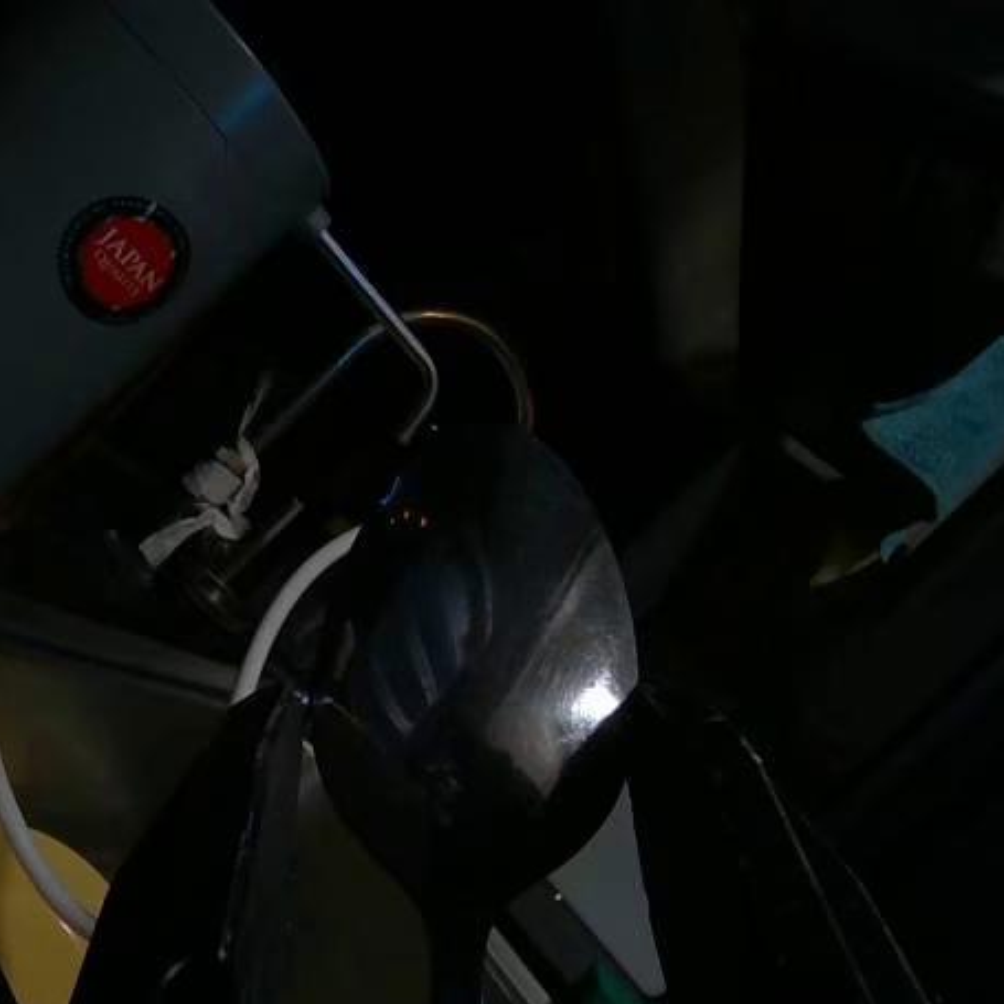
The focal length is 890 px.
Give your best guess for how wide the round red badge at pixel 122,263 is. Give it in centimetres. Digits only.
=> 4.4
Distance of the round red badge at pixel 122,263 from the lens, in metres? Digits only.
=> 0.310
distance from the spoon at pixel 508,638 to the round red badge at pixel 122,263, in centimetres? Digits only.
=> 25.6
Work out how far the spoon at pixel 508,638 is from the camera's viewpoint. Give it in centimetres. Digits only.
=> 10.6
